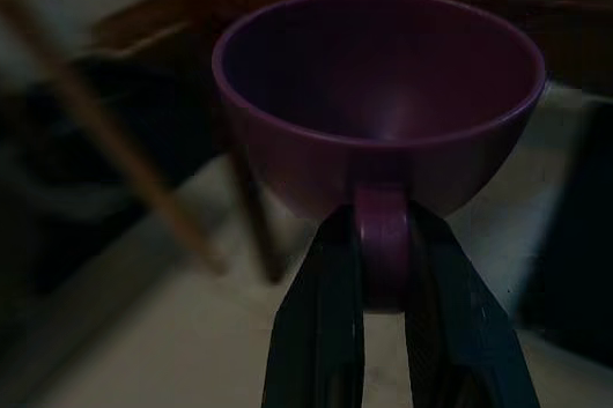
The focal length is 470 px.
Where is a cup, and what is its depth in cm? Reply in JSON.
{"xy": [378, 99], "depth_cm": 17.7}
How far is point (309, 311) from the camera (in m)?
0.071
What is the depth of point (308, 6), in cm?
14.5
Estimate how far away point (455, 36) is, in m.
0.153
